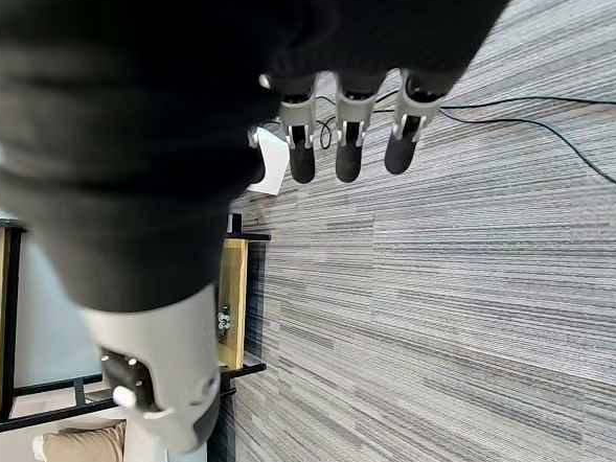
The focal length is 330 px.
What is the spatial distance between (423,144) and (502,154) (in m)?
0.183

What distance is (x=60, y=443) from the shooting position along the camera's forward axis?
1.312 metres

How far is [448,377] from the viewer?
0.692 metres

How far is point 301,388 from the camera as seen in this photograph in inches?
42.20

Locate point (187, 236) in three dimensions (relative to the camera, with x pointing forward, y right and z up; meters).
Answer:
(0.052, -0.020, -0.001)

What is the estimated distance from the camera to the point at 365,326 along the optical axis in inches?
34.70

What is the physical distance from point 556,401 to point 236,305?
1.000 meters

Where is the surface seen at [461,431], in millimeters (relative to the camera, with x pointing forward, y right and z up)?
(658, 307, -402)

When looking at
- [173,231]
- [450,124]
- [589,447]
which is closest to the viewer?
[173,231]

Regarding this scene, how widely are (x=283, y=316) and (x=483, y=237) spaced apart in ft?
2.432

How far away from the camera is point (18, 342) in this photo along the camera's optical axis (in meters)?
0.985

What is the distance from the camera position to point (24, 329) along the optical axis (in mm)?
999

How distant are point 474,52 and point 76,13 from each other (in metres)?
0.075

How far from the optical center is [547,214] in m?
0.584

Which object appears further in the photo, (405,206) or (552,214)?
(405,206)

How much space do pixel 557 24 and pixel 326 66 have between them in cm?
74.2

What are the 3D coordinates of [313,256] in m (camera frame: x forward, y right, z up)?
(1.076, 0.017, -0.085)

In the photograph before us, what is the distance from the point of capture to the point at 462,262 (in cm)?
69.2

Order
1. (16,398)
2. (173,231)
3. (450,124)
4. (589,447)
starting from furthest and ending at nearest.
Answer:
(16,398) > (450,124) > (589,447) > (173,231)

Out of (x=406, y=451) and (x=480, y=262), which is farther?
(x=406, y=451)

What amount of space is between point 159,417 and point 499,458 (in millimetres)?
753

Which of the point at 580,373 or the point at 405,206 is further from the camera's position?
the point at 405,206

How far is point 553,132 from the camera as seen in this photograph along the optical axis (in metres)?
0.587
